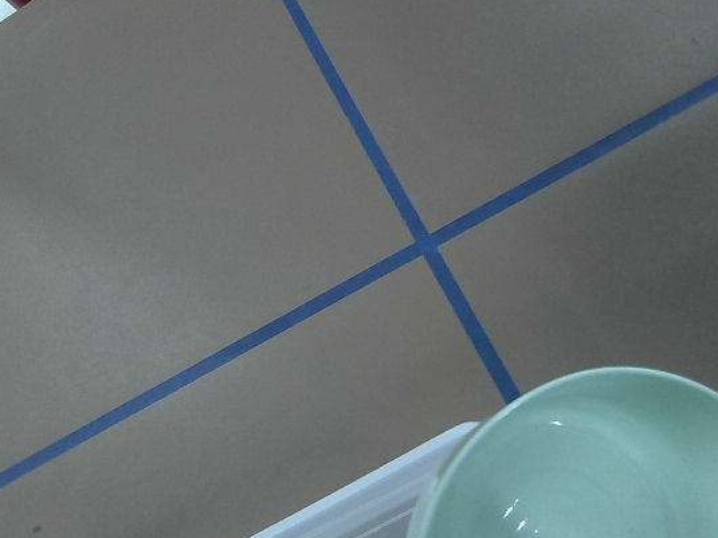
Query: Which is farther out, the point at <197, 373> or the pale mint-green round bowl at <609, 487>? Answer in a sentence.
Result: Comparing the point at <197, 373> with the pale mint-green round bowl at <609, 487>, the object at greater depth is the point at <197, 373>.
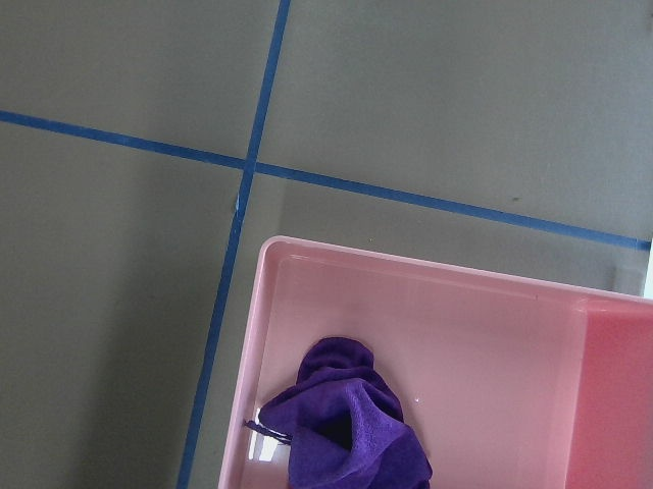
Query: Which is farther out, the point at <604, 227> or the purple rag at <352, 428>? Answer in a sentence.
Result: Comparing the point at <604, 227> with the purple rag at <352, 428>, the object at greater depth is the point at <604, 227>.
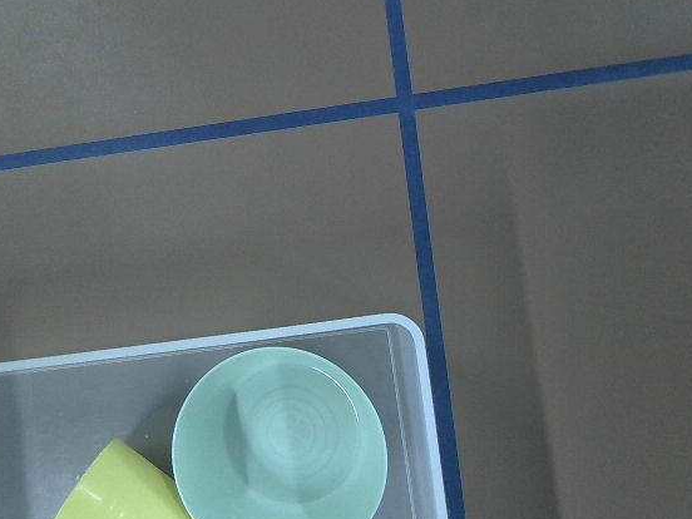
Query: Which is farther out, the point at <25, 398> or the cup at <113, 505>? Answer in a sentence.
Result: Comparing the point at <25, 398> with the cup at <113, 505>, the object at greater depth is the point at <25, 398>.
